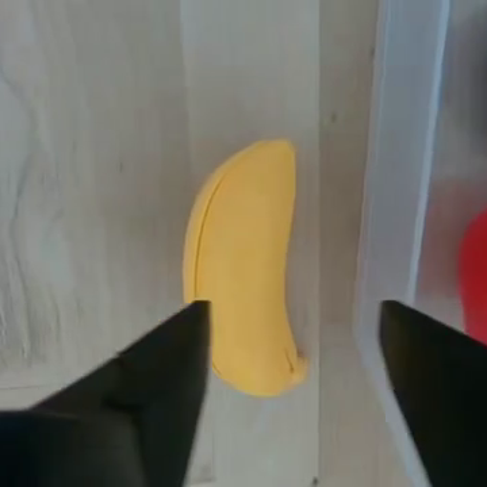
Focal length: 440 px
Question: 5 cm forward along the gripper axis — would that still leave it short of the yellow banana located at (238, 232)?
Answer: No

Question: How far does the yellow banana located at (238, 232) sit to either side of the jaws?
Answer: That's 0.7 in to the left.

